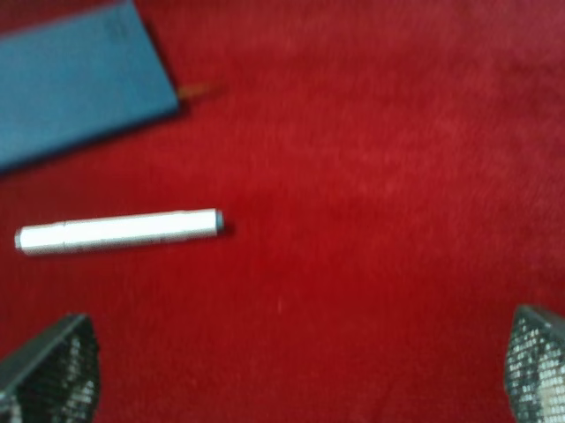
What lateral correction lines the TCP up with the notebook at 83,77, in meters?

For the notebook at 83,77: 0.182 meters left.

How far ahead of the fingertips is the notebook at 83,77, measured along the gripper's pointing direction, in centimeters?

Looks like 39.9 centimeters.

